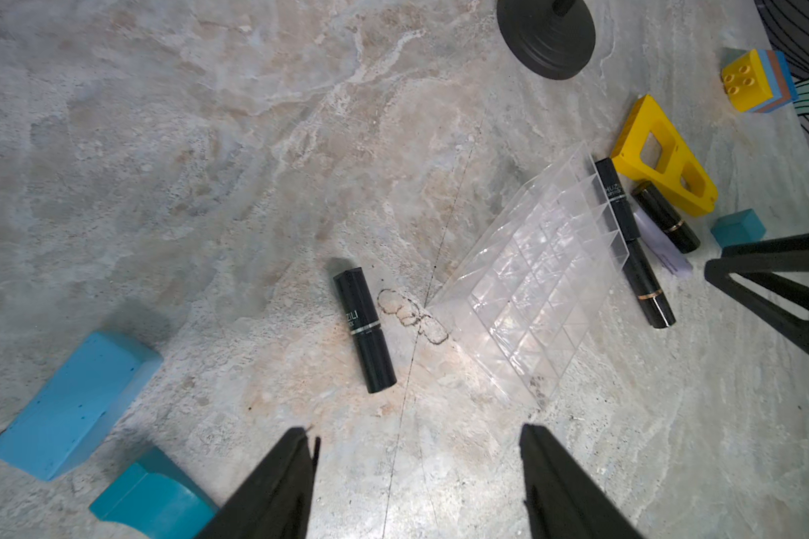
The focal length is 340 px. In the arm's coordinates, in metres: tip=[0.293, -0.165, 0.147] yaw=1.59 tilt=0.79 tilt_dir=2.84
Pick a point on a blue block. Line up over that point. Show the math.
Blue block: pixel (78, 403)
Spot straight below the gripper: (352, 390)
Gap right in the image ≈ -0.133 m
Gap up in the image ≈ 0.002 m
Image right, in the arm's axes = (cos(yaw), sin(yaw)) = (cos(1.59), sin(1.59)) = (-0.019, 1.000)
Image up, in the arm's axes = (-sin(yaw), cos(yaw)) = (-1.000, -0.019)
Move = gap right × image right + gap up × image up = -0.133 × (-0.019, 1.000) + 0.002 × (-1.000, -0.019) = (0.001, -0.133) m
Target = tip + move = (0.293, -0.165) + (0.001, -0.133) = (0.294, -0.298) m
Length of the move = √(0.001² + (-0.133)²) = 0.133 m
Lined up to begin with (within 0.02 m)? 0.133 ≥ 0.02, so no
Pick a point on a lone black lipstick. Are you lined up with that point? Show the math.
Lone black lipstick: pixel (363, 330)
Spot straight below the gripper: (352, 390)
Gap right in the image ≈ 0.003 m
Gap up in the image ≈ 0.035 m
Image right, in the arm's axes = (cos(yaw), sin(yaw)) = (cos(1.59), sin(1.59)) = (-0.019, 1.000)
Image up, in the arm's axes = (-sin(yaw), cos(yaw)) = (-1.000, -0.019)
Move = gap right × image right + gap up × image up = 0.003 × (-0.019, 1.000) + 0.035 × (-1.000, -0.019) = (-0.035, 0.002) m
Target = tip + move = (0.293, -0.165) + (-0.035, 0.002) = (0.258, -0.163) m
Length of the move = √((-0.035)² + 0.002²) = 0.035 m
Lined up (within 0.02 m)? 0.035 ≥ 0.02, so no
